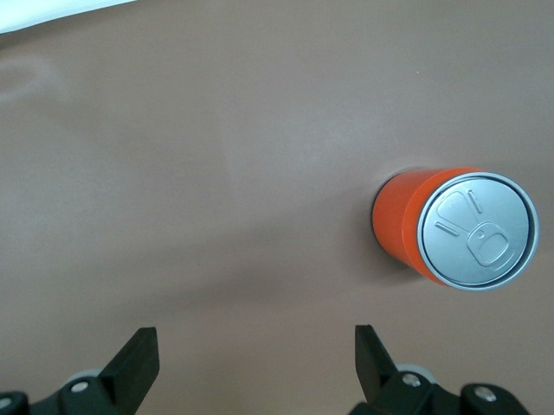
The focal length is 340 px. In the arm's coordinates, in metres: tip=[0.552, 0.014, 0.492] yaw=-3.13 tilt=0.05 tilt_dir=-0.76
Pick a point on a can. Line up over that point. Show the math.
Can: at (460, 225)
Going straight down, the gripper lands at: (281, 219)
Error right in the image: about 0.248 m
Error up in the image: about 0.011 m
Image right, in the arm's axes = (cos(yaw), sin(yaw)) = (cos(-3.13), sin(-3.13)) = (-1.000, -0.012)
Image up, in the arm's axes = (-sin(yaw), cos(yaw)) = (0.012, -1.000)
Move = error right * image right + error up * image up = 0.248 * (-1.000, -0.012) + 0.011 * (0.012, -1.000) = (-0.248, -0.014) m
New position = tip + move = (0.552, 0.014) + (-0.248, -0.014) = (0.304, 0.000) m
Distance to move = sqrt((-0.248)^2 + (-0.014)^2) = 0.248 m
Lined up before the move (within 0.02 m)? 0.248 >= 0.02, so no
